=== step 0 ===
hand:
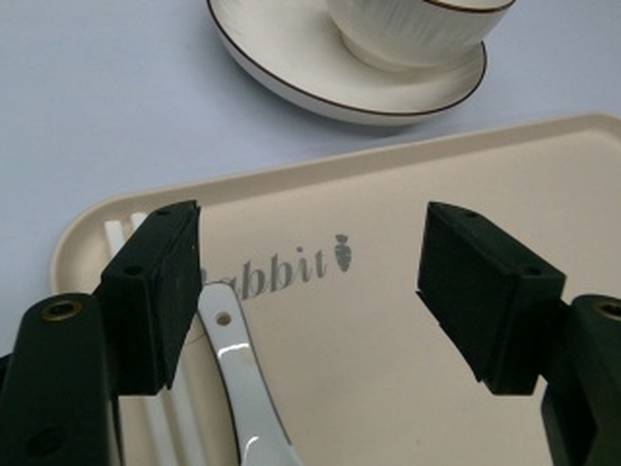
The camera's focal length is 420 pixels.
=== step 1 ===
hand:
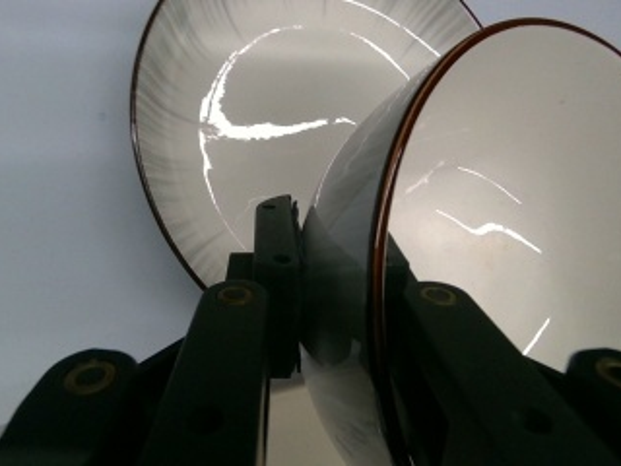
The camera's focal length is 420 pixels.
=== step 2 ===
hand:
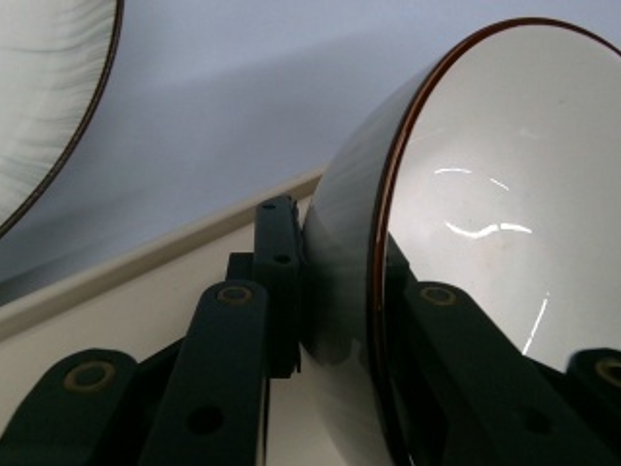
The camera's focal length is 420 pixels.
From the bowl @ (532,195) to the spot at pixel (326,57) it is 8.7 cm.
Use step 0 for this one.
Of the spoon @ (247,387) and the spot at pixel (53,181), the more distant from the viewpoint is the spot at pixel (53,181).
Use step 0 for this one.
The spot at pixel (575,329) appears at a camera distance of 7.2 cm.
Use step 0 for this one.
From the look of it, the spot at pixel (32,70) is 21.8 cm from the camera.
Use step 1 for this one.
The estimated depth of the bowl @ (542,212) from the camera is 15.1 cm.
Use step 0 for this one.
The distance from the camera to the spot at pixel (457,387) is 18.4 cm.
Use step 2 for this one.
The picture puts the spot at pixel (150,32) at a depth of 12.6 cm.
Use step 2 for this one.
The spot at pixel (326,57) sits 15.7 cm from the camera.
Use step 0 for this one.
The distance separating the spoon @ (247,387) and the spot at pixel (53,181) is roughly 13.0 cm.
